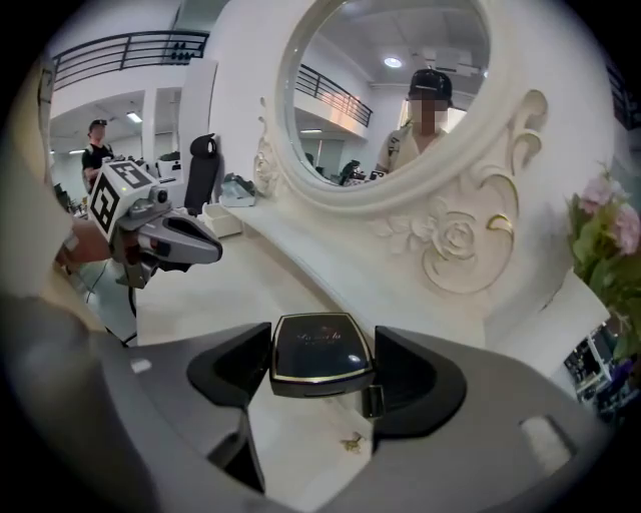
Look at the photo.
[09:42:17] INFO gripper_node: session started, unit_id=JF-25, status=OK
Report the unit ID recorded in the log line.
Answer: The unit ID in the log line is JF-25.
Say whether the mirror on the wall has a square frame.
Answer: No, it's rounded.
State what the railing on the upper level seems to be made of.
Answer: The railing seems to be made of dark-painted metal.
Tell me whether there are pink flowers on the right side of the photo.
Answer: Yes, there are pink flowers with green leaves on the right.
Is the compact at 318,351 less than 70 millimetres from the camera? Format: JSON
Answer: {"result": false}
